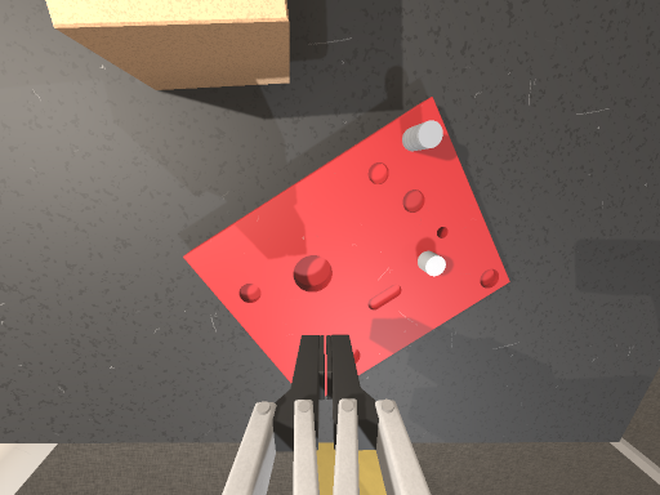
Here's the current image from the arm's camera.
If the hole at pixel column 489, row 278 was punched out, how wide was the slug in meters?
0.016
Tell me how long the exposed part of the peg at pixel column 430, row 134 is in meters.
0.023
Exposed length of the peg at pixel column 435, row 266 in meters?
0.012
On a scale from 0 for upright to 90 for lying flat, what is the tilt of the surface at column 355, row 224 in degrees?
90
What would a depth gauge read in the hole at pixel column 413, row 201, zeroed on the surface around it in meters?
0.004
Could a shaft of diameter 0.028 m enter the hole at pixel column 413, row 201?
no
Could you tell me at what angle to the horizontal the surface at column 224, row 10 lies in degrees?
0
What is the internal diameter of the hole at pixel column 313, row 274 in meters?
0.028
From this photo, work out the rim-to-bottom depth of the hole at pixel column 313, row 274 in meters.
0.012
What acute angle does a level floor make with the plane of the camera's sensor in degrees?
17
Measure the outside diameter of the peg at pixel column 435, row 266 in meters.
0.015
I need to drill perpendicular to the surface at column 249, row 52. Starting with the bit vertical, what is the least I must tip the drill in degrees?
90
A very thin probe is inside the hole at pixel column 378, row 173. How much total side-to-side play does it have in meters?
0.014
